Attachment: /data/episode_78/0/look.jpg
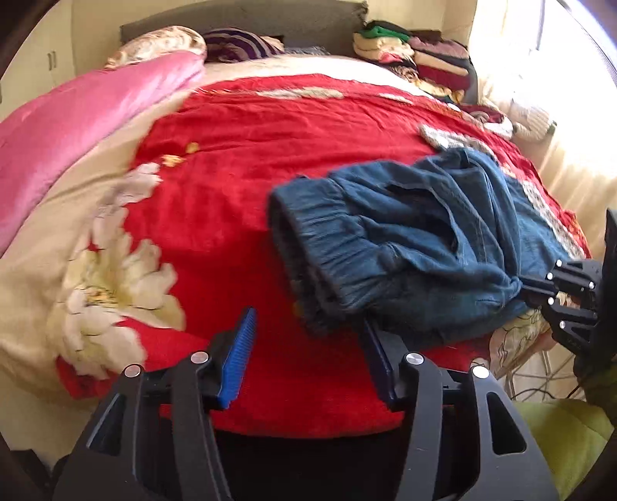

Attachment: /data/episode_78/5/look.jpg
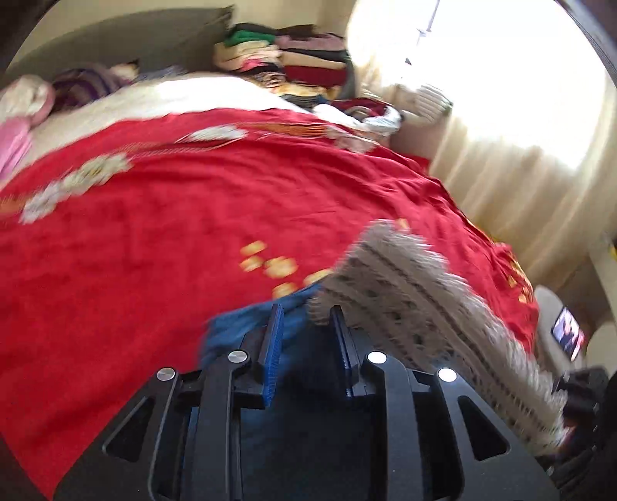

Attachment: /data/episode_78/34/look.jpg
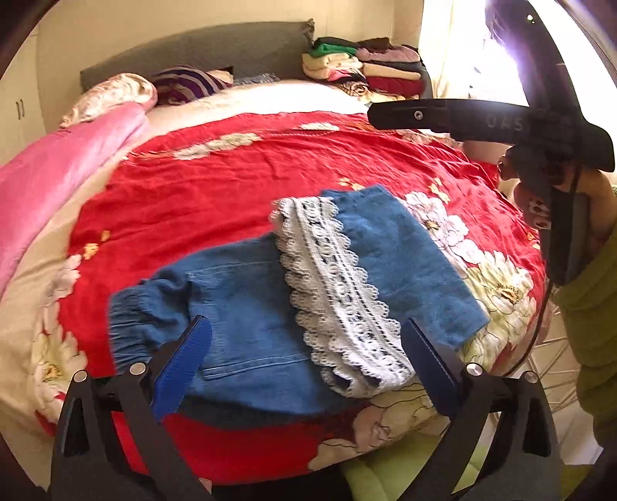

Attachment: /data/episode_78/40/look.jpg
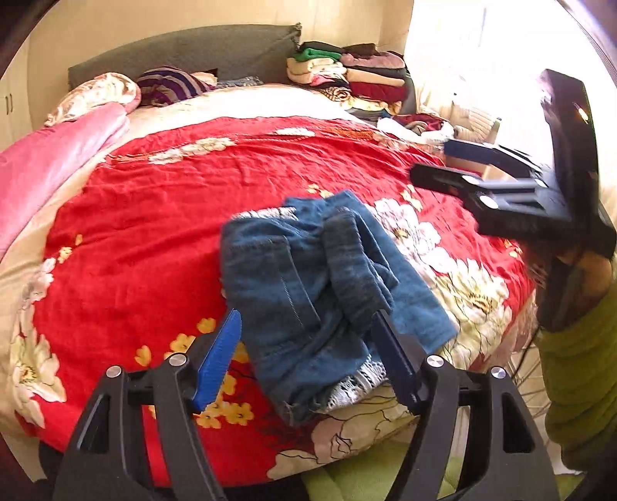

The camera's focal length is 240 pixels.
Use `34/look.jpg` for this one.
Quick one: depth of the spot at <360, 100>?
Roughly 1.400 meters
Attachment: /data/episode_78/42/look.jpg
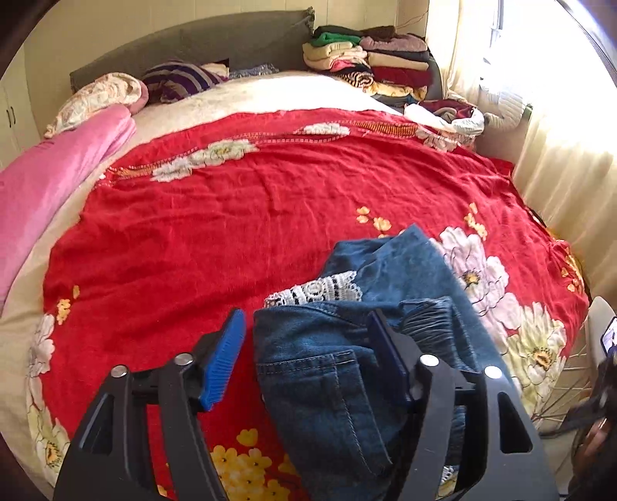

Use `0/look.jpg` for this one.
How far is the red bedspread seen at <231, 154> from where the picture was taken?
Roughly 0.247 meters
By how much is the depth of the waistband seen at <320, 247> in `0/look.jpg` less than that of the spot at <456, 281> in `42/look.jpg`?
0.071 meters
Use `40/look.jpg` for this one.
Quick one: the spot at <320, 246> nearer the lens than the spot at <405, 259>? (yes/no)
Yes
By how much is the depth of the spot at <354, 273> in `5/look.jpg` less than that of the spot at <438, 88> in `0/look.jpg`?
1.151 meters
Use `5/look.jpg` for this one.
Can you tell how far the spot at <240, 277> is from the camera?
Roughly 0.180 meters
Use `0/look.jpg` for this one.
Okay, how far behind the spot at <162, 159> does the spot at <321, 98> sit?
Roughly 0.168 meters
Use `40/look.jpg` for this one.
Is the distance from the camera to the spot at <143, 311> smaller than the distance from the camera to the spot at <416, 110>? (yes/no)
Yes
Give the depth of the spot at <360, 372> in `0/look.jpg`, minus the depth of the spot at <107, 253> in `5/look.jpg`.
-0.022 meters
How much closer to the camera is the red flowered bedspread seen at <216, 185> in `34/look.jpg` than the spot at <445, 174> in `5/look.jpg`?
0.913 meters
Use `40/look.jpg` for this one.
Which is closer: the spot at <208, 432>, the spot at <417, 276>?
The spot at <208, 432>
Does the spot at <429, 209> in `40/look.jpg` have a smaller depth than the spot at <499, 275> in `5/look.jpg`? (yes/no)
No
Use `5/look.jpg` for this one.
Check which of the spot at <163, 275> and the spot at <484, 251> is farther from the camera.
The spot at <484, 251>
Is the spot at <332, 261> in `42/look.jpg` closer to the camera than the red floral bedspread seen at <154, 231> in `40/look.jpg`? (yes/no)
Yes
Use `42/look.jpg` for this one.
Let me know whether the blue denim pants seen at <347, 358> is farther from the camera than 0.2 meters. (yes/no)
No
